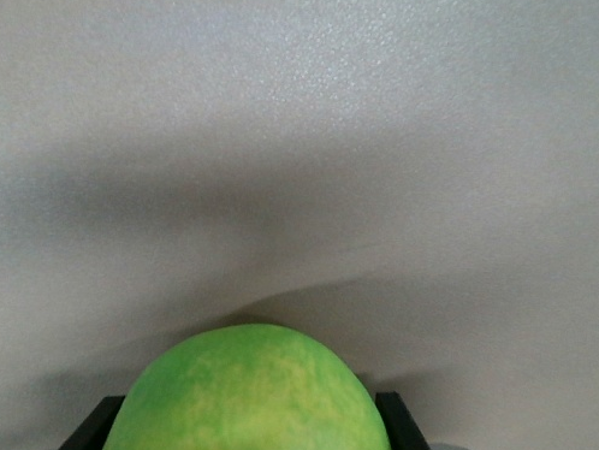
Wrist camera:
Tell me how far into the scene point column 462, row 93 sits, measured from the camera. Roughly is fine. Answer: 14 centimeters
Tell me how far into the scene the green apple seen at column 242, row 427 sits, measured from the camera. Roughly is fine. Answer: 10 centimeters
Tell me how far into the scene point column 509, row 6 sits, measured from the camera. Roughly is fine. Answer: 14 centimeters
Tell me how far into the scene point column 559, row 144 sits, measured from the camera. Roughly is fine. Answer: 15 centimeters
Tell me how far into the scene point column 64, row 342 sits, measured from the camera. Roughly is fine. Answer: 15 centimeters
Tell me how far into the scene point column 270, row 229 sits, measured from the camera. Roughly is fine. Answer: 15 centimeters
